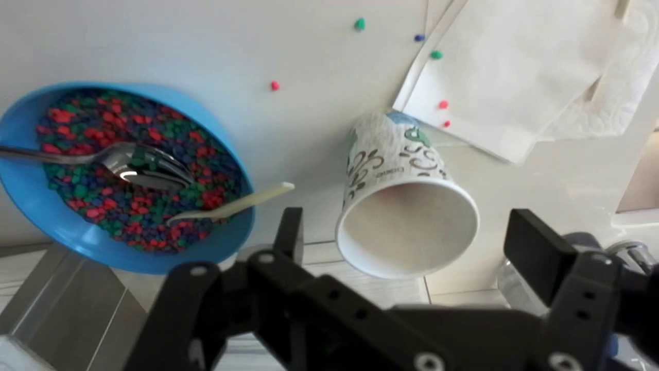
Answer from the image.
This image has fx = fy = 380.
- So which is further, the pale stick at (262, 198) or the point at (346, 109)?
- the point at (346, 109)
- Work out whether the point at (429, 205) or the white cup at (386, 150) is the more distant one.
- the point at (429, 205)
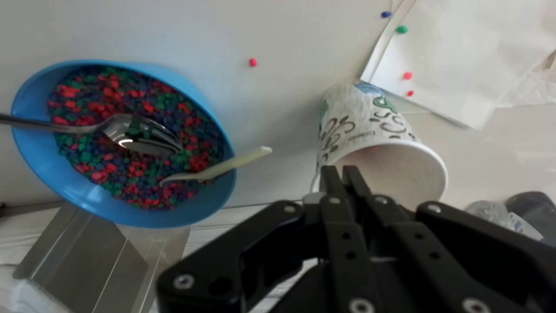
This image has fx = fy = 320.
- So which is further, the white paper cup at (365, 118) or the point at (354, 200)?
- the white paper cup at (365, 118)
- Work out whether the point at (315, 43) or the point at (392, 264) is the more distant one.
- the point at (315, 43)
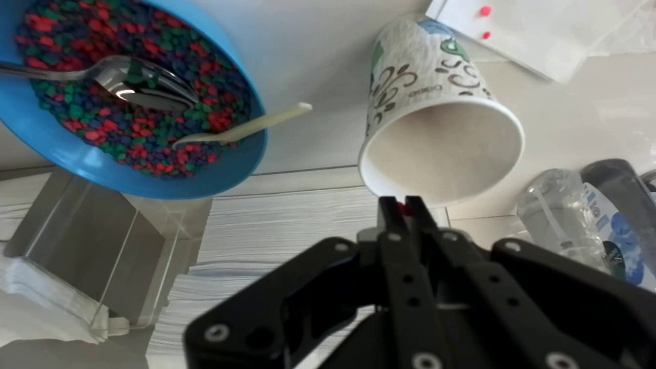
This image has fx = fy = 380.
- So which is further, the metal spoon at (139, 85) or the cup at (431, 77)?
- the metal spoon
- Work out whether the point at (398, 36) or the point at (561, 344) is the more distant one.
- the point at (398, 36)
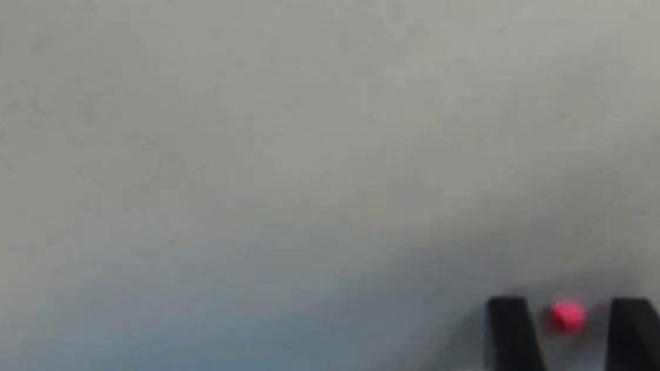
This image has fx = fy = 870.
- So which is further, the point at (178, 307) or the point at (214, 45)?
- the point at (178, 307)
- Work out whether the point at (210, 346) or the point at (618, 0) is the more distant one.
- the point at (210, 346)
